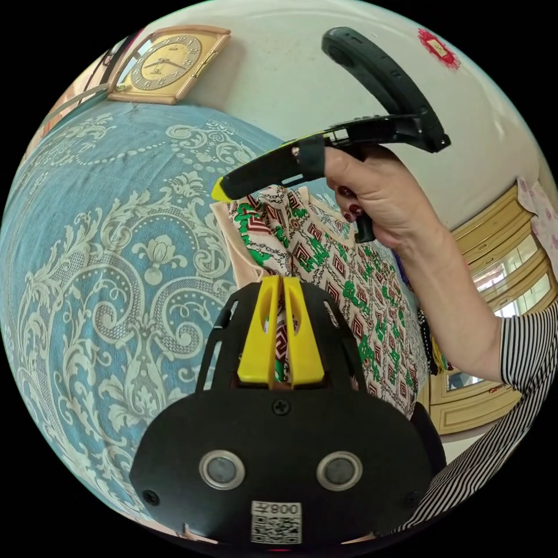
Camera-to-surface at column 391, row 298 range?
Options: 64.0 centimeters | 111.8 centimeters
-> 64.0 centimeters
Camera-to-surface at column 304, row 261 range?
Options: 70.5 centimeters | 38.0 centimeters | 242.2 centimeters | 130.6 centimeters
-> 38.0 centimeters
Camera-to-surface at column 166, row 229 range?
Options: 41.6 centimeters | 21.8 centimeters
-> 21.8 centimeters
Camera-to-surface at column 147, row 203 range?
Options: 20.8 centimeters | 132.0 centimeters | 38.5 centimeters | 71.3 centimeters
-> 20.8 centimeters
Camera-to-surface at column 364, row 318 range?
Options: 43.7 centimeters | 188.5 centimeters | 21.0 centimeters | 90.8 centimeters
-> 43.7 centimeters
Camera-to-surface at column 149, row 244 range?
Options: 9.4 centimeters | 4.6 centimeters | 19.3 centimeters
-> 19.3 centimeters
Compute the depth of the surface at column 242, row 150 in camera coordinates.
Options: 129.9 centimeters | 75.8 centimeters | 44.2 centimeters
-> 44.2 centimeters
Estimate, in the real 3D scene, the distance from the surface at column 391, row 298 to the surface at column 166, row 229.
Options: 285.4 centimeters | 188.0 centimeters | 123.9 centimeters | 81.6 centimeters
-> 81.6 centimeters
